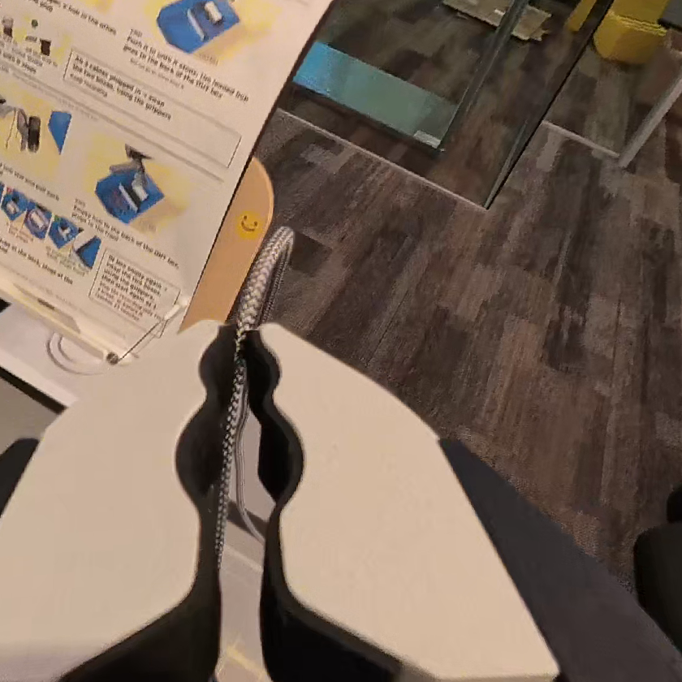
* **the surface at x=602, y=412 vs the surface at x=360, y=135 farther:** surface at x=360, y=135
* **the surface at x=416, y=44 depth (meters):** 4.3
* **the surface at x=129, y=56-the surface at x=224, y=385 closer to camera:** surface at x=224, y=385
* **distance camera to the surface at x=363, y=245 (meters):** 2.5
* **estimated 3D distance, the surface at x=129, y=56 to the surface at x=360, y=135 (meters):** 2.7
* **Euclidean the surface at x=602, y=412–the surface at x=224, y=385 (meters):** 2.3
